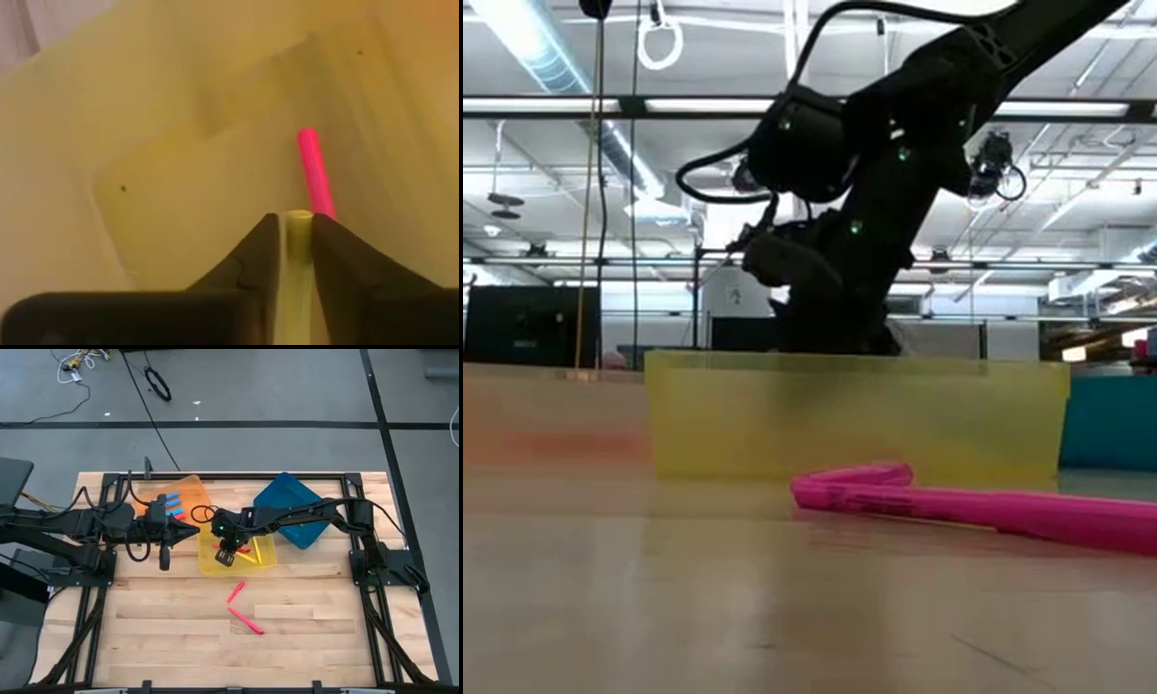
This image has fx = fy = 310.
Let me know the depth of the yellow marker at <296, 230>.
108 millimetres.
